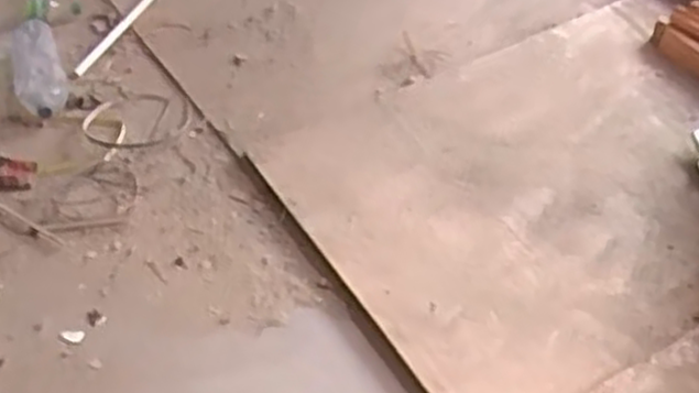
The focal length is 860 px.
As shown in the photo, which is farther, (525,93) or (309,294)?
(525,93)

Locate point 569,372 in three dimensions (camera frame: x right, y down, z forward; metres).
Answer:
(0.334, 0.267, 1.342)

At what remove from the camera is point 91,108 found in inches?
66.40

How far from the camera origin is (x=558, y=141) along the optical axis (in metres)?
1.68

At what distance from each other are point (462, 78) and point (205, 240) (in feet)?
2.12

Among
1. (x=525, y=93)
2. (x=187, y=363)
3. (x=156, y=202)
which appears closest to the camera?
(x=187, y=363)

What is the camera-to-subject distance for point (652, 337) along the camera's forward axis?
1.39m

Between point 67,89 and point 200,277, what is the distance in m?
0.53

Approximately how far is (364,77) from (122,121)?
503 mm

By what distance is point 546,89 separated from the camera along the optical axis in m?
1.74

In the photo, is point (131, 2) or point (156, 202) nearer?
point (156, 202)

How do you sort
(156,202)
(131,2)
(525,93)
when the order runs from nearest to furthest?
(156,202), (525,93), (131,2)

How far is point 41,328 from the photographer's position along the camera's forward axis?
137.5cm

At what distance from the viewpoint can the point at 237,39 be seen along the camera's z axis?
6.302ft

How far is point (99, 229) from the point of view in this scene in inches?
59.57

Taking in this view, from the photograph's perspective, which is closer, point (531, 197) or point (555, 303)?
point (555, 303)

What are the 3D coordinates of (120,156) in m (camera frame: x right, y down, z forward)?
(-0.433, -0.075, 1.614)

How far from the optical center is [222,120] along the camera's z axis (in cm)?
169.3

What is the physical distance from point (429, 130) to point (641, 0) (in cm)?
60.5

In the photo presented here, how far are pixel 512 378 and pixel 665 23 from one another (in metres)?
0.87

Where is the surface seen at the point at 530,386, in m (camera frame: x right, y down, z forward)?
(0.271, 0.286, 1.328)

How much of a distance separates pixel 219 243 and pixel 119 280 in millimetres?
183

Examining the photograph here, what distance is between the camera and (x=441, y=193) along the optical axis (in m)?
1.58
